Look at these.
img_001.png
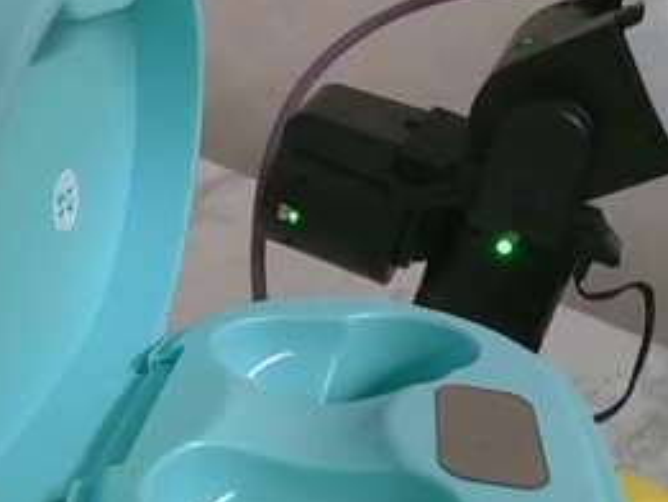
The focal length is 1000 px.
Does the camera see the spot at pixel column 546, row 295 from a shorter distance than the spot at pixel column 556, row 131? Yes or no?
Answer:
no
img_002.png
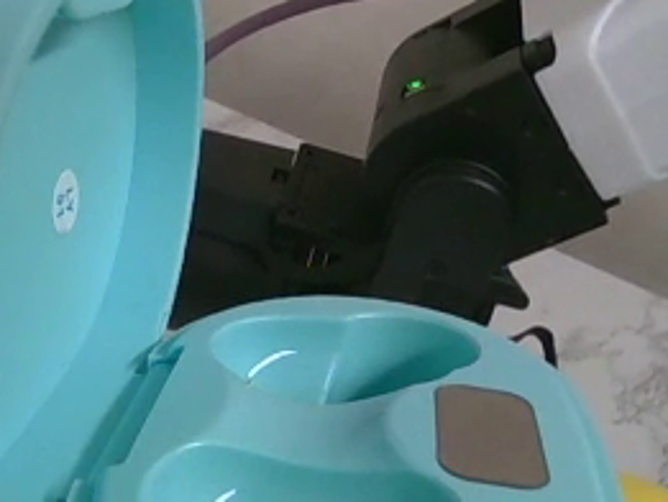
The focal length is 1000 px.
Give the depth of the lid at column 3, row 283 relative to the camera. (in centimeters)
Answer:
7.9 cm.
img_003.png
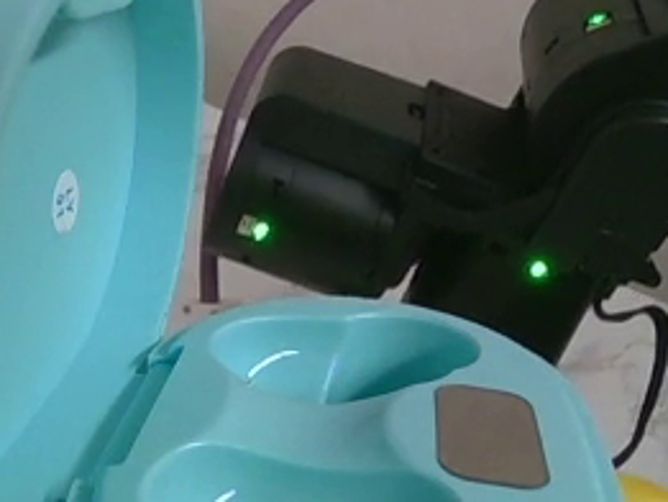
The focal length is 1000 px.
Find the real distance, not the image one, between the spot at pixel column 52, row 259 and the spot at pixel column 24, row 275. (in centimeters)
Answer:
I get 0.6 cm.
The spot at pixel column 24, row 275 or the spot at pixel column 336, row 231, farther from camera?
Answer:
The spot at pixel column 336, row 231 is the farther one.
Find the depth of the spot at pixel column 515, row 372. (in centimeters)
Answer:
Somewhere near 9.0 cm.
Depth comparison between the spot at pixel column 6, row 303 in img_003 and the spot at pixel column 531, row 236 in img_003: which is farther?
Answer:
The spot at pixel column 531, row 236 in img_003 is further away.
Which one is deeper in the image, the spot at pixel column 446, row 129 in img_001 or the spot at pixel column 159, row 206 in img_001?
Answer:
Looks like the spot at pixel column 446, row 129 in img_001.
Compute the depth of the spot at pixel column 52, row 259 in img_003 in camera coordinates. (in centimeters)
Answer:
8.8 cm or so.
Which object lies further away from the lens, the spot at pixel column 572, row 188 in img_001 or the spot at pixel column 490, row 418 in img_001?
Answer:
It would be the spot at pixel column 572, row 188 in img_001.
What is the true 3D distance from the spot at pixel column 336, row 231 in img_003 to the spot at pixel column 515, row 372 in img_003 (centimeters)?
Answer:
Just about 21.2 cm.
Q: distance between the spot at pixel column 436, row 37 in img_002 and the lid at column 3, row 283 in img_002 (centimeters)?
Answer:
Roughly 26.1 cm.
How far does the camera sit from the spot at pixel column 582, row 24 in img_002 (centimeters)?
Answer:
Estimated at 27.2 cm.
